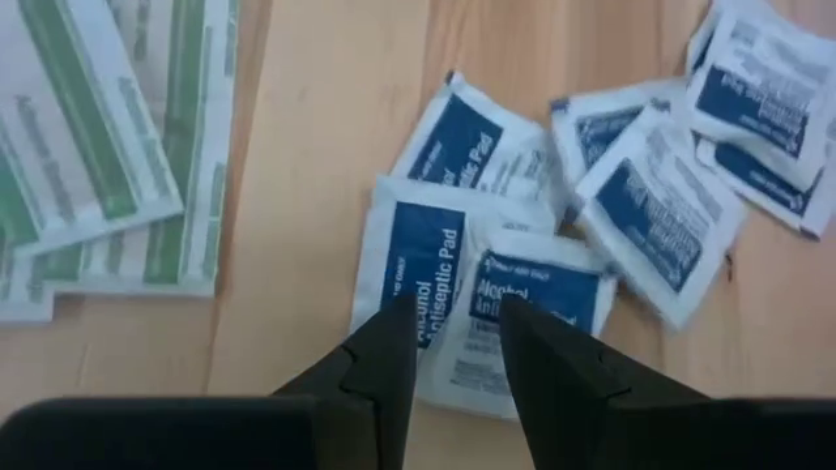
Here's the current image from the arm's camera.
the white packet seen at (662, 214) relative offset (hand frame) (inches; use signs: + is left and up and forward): [-2.5, 0.7, 1.0]
